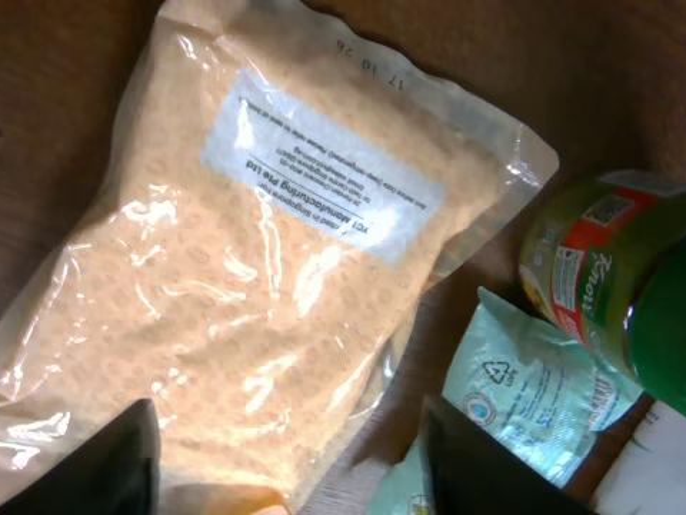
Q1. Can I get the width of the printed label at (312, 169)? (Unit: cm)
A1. Around 3.2 cm across.

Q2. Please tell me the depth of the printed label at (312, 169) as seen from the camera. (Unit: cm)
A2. The printed label at (312, 169) sits about 14.9 cm away.

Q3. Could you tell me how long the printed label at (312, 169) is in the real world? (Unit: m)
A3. I'd put the printed label at (312, 169) at 0.077 m.

